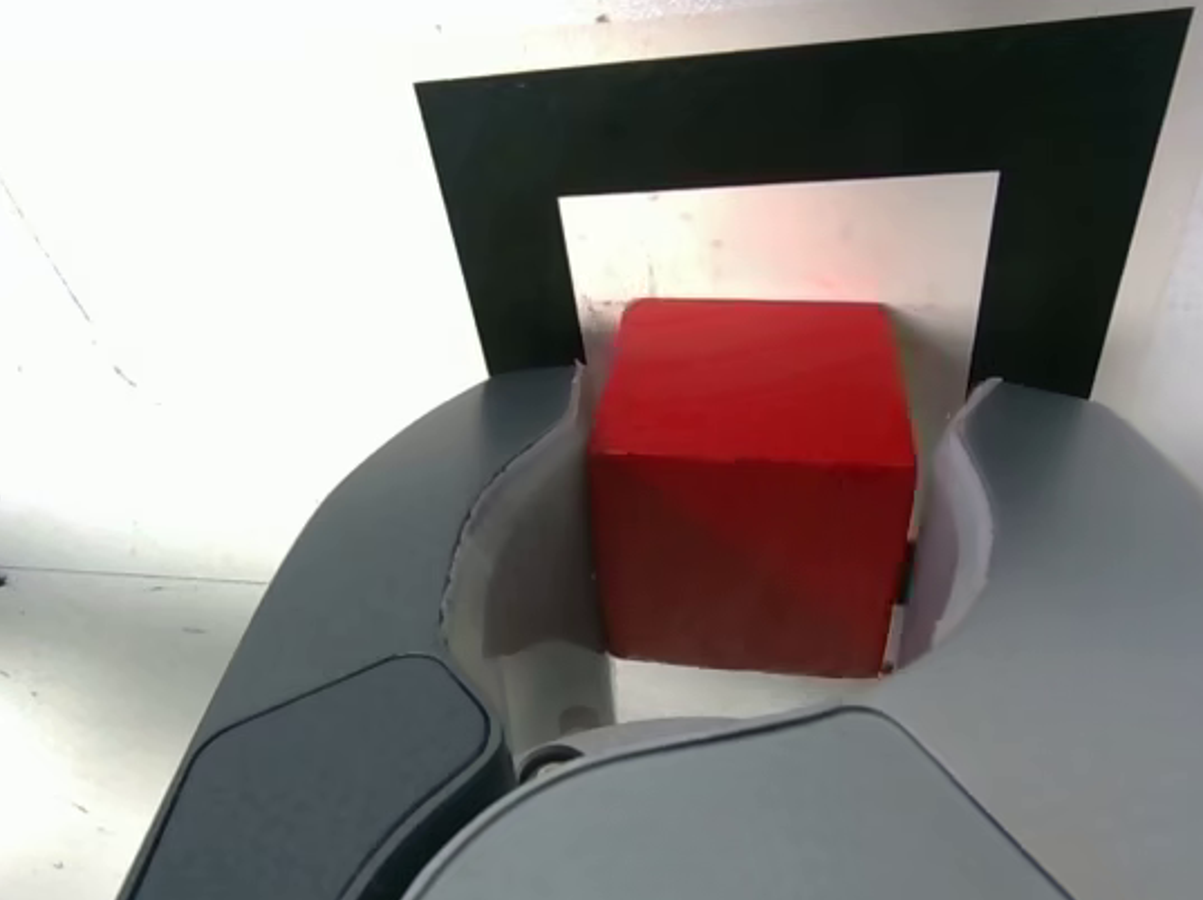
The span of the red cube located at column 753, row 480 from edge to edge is 4.0 cm.
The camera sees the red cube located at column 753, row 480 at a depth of 10.8 cm.
